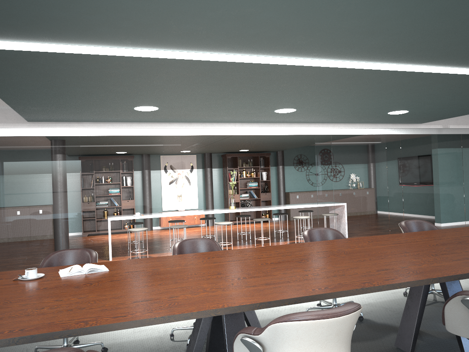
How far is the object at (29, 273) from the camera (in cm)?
246.5
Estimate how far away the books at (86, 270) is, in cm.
260.1
